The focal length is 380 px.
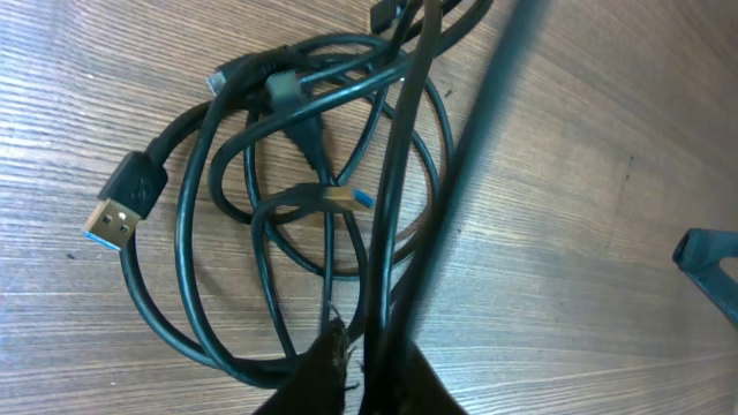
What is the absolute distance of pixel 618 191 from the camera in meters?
0.367

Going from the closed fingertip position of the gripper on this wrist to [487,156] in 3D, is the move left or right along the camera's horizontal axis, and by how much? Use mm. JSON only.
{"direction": "right", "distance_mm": 88}

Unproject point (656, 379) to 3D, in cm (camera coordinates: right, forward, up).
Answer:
(35.5, 45.7, -21.2)

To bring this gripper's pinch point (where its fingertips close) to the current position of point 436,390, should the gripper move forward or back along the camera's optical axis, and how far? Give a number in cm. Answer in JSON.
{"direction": "back", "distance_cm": 3.4}

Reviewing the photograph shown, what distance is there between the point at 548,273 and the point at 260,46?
29.0 centimetres

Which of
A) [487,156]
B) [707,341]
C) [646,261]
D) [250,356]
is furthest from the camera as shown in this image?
[707,341]

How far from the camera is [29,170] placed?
152 mm

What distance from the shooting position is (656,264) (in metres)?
0.421

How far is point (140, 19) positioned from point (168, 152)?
6.1 cm

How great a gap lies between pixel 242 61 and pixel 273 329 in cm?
14.3

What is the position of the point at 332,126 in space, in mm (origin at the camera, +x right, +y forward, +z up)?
(-21, 214, 47)

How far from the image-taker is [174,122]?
6.69 inches

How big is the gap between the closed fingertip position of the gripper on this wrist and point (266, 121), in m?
0.113

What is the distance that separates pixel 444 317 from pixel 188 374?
170 mm

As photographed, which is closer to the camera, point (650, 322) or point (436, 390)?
point (436, 390)

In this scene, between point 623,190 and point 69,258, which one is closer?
point 69,258

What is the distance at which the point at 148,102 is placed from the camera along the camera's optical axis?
0.169 meters

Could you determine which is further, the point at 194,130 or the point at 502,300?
the point at 502,300

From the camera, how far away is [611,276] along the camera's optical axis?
37.9 centimetres

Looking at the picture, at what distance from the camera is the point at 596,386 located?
39.1cm

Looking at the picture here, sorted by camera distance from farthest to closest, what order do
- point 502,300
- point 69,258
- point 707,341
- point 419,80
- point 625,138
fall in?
point 707,341 > point 625,138 > point 502,300 > point 69,258 > point 419,80

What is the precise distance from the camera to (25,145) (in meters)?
0.151

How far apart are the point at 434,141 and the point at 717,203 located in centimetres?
47.0

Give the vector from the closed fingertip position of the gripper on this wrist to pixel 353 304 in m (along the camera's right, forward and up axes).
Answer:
(-0.009, 0.139, -0.027)

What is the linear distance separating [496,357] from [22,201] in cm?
31.8

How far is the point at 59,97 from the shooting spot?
15.4 centimetres

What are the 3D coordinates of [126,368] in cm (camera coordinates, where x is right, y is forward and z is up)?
(-11.7, 17.8, -7.7)
